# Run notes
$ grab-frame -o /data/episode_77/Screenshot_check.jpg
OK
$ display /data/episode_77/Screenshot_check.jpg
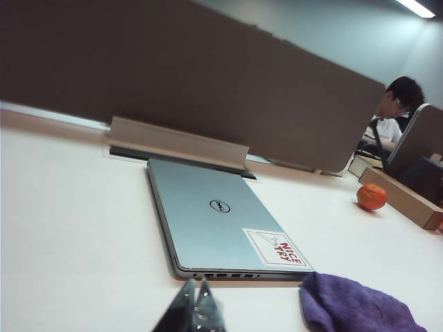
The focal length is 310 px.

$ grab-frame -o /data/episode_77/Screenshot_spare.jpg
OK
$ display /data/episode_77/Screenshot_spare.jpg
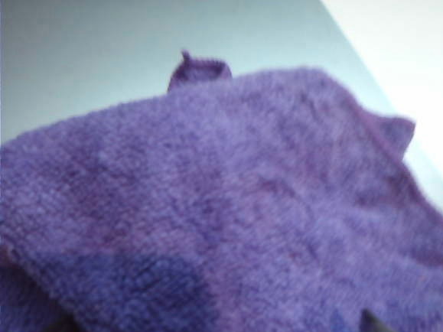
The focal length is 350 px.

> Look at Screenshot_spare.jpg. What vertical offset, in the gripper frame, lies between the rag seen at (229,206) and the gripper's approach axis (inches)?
Target offset 0.7 inches up.
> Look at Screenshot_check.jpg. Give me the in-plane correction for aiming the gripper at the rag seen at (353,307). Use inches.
Shift 6.9 inches right and 11.3 inches down.
